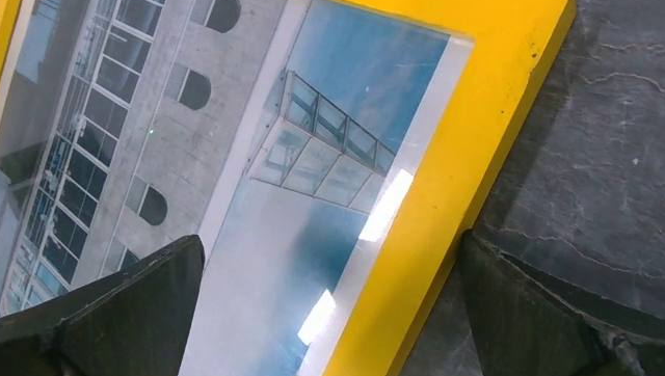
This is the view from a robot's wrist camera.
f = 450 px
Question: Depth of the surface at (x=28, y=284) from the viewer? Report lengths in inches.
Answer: 10.7 in

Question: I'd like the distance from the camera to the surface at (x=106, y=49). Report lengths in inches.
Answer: 9.7 in

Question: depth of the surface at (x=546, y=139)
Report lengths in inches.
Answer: 5.6 in

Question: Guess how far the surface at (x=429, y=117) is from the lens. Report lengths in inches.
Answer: 5.9 in

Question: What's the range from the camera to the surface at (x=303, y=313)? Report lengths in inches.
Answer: 6.8 in

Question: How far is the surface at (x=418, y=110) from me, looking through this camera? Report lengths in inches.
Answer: 6.0 in

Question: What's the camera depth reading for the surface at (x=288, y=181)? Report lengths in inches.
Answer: 7.1 in

